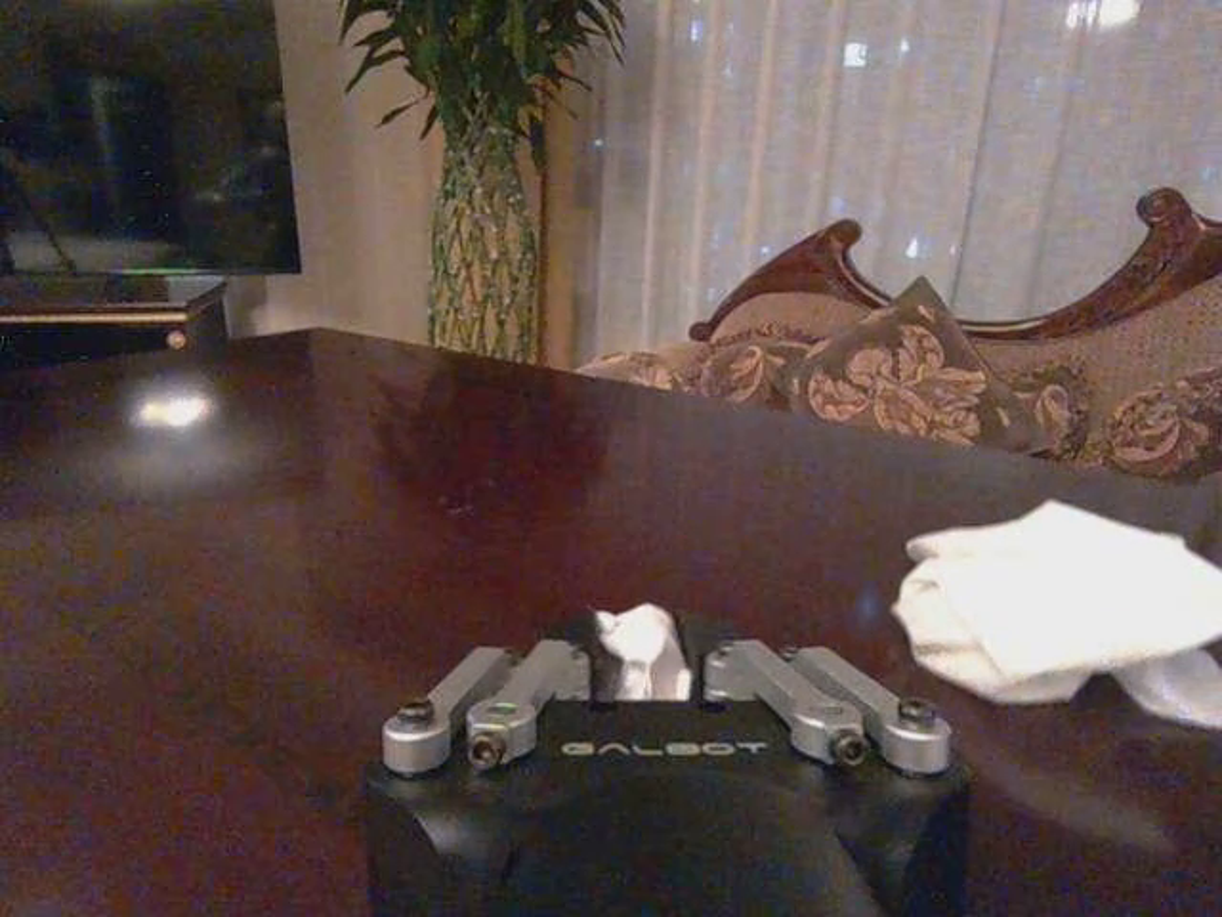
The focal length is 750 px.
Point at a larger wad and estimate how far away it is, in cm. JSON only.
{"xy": [1060, 598], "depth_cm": 20.2}
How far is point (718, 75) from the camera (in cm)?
231.3
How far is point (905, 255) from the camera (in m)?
2.16
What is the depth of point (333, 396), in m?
0.50
